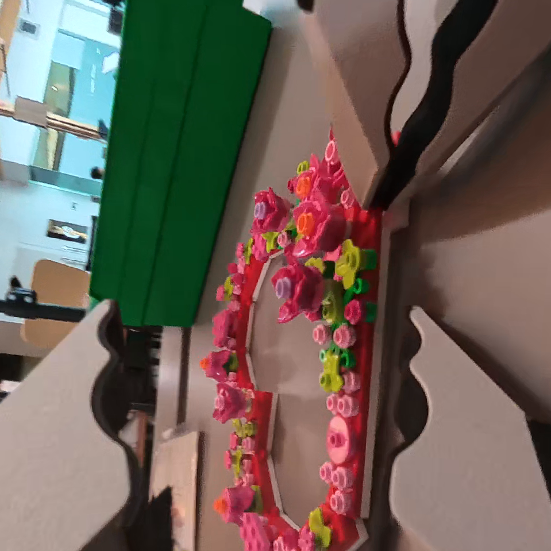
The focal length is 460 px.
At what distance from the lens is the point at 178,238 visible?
0.41 metres

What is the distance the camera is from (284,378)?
0.24 m

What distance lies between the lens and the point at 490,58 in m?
0.12

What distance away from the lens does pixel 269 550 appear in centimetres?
17.2

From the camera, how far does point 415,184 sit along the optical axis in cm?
14.5

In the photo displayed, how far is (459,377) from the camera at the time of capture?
99 millimetres

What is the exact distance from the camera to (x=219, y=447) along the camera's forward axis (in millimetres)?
316

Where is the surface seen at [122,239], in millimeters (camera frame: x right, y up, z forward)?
(-131, 28, 396)

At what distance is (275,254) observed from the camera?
0.27 m

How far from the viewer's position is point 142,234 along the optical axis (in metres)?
0.40
